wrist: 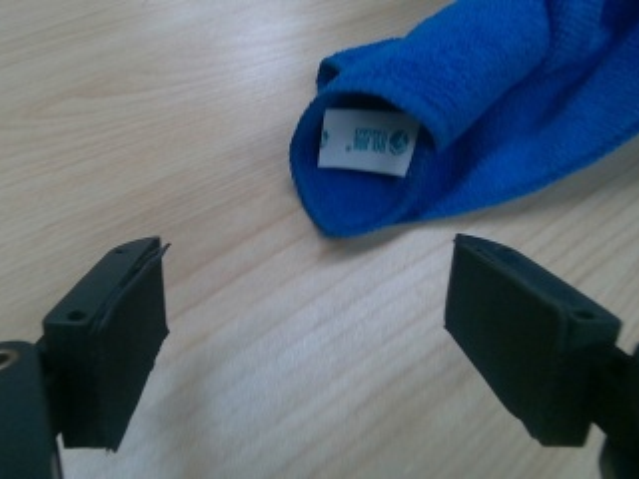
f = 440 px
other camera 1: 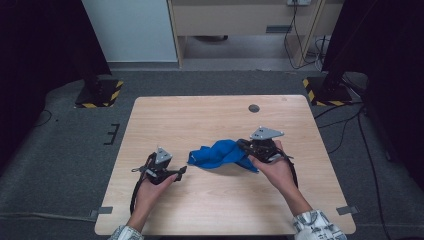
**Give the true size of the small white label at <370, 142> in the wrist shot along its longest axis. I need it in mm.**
30 mm.

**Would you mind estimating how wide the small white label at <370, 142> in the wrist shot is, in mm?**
21 mm.

